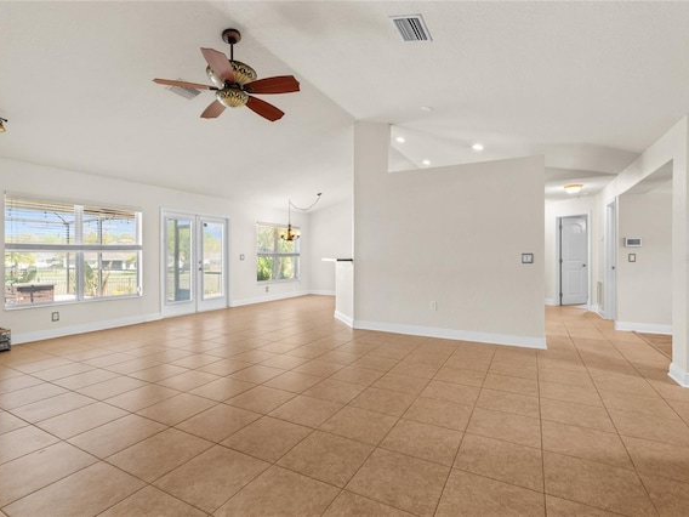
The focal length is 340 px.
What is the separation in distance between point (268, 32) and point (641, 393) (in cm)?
472

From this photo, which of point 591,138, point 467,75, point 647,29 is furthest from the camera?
point 591,138

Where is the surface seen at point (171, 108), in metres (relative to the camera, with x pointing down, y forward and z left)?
(-1.81, 4.14, 2.09)

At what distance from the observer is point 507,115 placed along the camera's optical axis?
415 cm

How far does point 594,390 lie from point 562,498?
1.84 metres

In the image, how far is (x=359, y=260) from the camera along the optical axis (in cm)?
571

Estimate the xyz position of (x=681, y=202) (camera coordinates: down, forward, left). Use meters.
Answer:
(-0.55, 3.42, -3.30)

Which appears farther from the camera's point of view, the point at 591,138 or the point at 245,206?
the point at 245,206

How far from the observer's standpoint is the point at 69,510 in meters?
1.66

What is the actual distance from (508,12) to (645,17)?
2.82ft

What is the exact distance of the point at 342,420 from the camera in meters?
2.58

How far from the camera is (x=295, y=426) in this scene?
2486mm

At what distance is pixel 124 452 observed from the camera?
216 cm

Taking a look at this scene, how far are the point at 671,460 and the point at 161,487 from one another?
2.97 meters

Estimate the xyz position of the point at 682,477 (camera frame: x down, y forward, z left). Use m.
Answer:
(1.23, 1.95, -1.89)

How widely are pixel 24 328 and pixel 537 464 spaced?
6320 mm

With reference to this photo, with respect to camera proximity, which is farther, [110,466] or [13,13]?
[13,13]

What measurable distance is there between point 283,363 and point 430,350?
6.20 ft

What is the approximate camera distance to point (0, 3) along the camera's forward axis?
8.02 feet

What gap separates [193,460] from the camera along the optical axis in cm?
207

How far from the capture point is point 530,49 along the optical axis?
285 centimetres

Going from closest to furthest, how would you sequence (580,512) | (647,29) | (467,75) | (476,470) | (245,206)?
(580,512) < (476,470) < (647,29) < (467,75) < (245,206)

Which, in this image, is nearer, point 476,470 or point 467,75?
point 476,470
